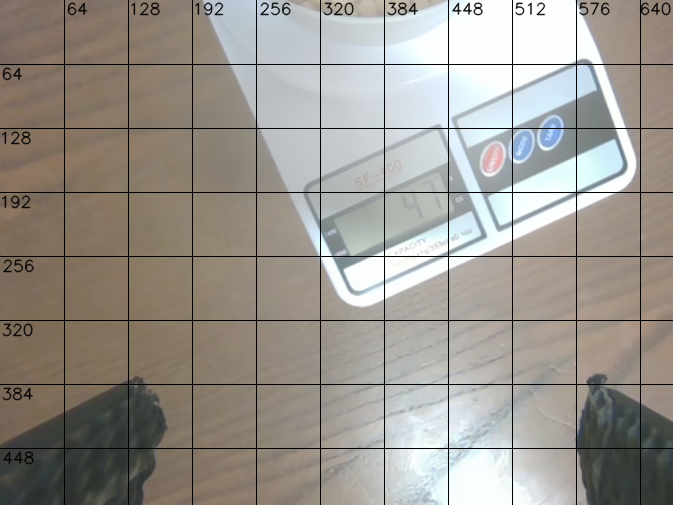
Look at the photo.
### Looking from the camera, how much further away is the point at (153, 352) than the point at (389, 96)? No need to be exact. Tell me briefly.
It's 3 cm deeper.

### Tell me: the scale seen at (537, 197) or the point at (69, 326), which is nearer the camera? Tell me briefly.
Pretty sure it's the scale seen at (537, 197).

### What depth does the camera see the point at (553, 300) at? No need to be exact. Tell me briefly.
Its depth is about 22 cm.

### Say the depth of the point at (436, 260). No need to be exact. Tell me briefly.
The depth is 21 cm.

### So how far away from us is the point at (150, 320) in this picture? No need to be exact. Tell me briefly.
The depth is 23 cm.

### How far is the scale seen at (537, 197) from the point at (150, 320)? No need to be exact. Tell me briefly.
Straight line: 19 cm.

